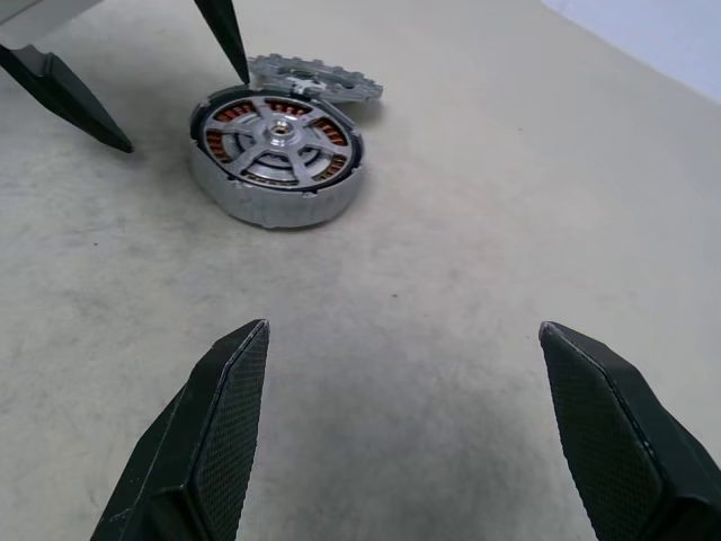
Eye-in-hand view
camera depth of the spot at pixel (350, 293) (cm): 20.4
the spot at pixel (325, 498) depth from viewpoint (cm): 14.4
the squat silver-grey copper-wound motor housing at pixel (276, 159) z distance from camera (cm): 22.1
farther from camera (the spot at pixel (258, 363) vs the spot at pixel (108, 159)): spot at pixel (108, 159)
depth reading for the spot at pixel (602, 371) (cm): 8.0
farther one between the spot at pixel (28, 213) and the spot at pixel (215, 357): spot at pixel (28, 213)
